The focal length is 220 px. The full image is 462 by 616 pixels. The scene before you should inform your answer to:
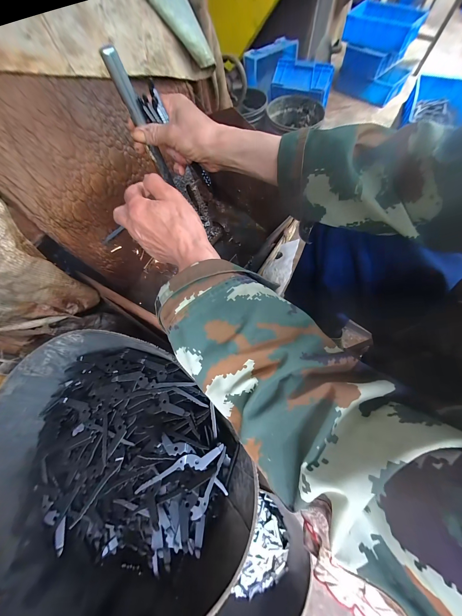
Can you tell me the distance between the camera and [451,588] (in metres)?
0.102

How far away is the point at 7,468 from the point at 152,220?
1.536 ft

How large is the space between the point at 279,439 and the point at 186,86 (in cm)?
61.6

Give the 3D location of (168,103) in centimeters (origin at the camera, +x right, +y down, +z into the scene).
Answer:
(-8.4, -27.4, 29.4)

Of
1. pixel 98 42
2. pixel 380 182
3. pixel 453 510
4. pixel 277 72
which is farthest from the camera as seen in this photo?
pixel 277 72

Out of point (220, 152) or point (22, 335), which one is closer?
point (220, 152)

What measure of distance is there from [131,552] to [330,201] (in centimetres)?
60.9

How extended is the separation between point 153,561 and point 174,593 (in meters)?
0.060

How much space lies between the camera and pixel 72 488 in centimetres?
37.1

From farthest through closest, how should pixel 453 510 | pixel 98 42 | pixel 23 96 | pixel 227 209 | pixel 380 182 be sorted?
pixel 227 209, pixel 98 42, pixel 23 96, pixel 380 182, pixel 453 510

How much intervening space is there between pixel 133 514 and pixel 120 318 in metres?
0.398

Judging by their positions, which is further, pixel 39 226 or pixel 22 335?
pixel 22 335

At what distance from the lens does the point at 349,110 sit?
2.068m

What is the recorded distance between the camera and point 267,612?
28.97 inches

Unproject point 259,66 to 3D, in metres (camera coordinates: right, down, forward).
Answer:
(0.175, -1.471, 1.334)

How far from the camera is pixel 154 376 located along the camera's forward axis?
409 mm

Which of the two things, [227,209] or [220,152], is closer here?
[220,152]

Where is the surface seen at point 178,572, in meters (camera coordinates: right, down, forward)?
(-0.077, 0.388, 0.322)

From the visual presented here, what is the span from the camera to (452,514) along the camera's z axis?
0.334 feet

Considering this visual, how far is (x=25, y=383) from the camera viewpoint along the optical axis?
1.286 feet

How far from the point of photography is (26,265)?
0.910 ft

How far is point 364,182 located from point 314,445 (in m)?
0.274

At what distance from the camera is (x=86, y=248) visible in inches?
15.64
